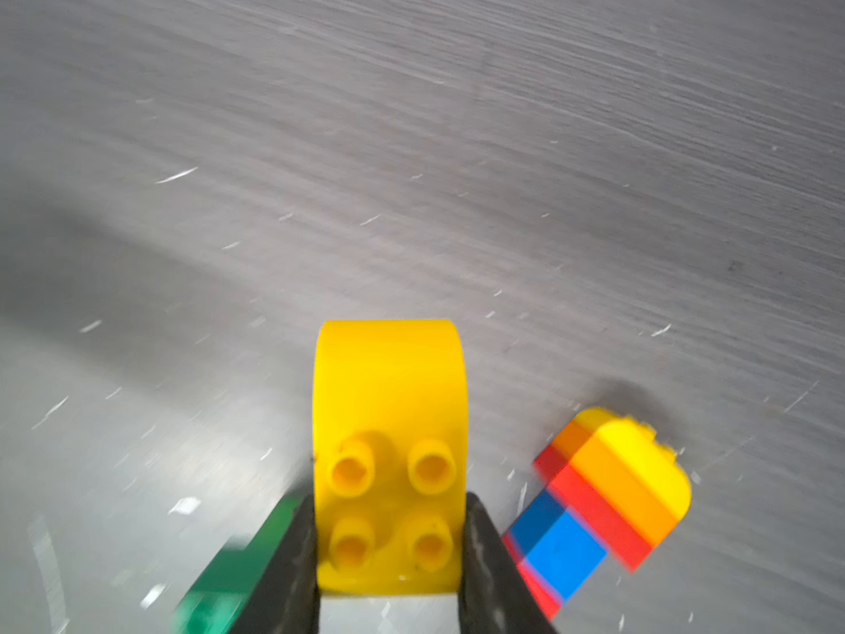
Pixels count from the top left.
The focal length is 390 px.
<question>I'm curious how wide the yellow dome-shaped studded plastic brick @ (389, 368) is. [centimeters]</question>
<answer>3.1 centimeters</answer>
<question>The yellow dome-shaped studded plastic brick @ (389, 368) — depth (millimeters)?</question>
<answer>83 millimeters</answer>
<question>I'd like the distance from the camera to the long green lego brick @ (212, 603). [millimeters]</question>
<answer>151 millimeters</answer>
